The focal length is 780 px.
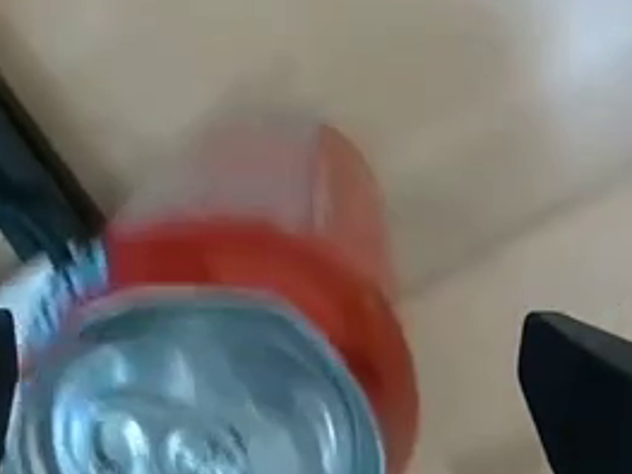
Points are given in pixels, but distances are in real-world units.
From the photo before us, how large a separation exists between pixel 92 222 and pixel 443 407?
12.0 cm

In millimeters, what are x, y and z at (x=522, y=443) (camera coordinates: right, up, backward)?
(61, -62, -250)

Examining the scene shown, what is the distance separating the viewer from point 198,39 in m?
0.213

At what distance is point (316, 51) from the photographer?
21.3 centimetres

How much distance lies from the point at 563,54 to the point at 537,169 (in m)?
0.031

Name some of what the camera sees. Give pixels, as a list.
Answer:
- red soda can (231, 378)

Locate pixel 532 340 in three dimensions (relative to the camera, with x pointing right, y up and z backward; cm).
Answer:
(2.9, -1.4, -11.1)

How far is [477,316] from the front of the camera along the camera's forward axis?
0.237m

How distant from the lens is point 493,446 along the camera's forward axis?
0.251 meters

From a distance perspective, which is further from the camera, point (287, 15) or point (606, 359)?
point (287, 15)

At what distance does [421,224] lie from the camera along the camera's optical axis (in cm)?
22.9

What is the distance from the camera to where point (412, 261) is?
0.232m

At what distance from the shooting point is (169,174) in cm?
22.4

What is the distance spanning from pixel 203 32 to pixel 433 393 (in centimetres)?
12.8

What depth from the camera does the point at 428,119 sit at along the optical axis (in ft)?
0.717

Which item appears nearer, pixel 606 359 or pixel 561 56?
pixel 606 359

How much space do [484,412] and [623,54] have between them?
0.110 metres
